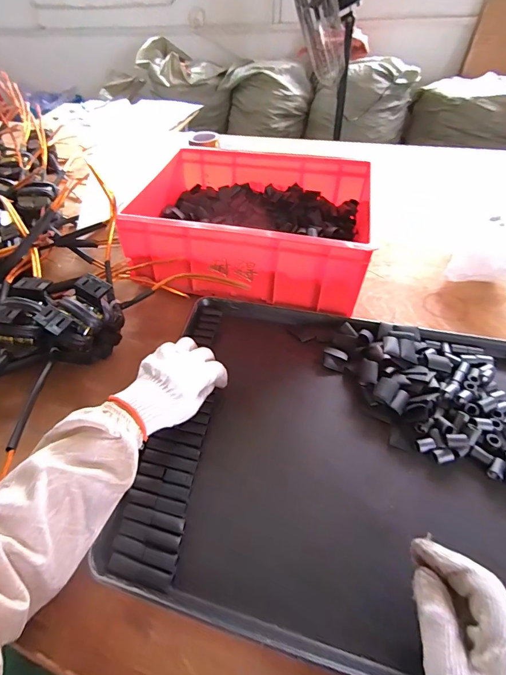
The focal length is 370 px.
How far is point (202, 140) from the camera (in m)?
1.08
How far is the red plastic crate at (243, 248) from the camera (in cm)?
68.1
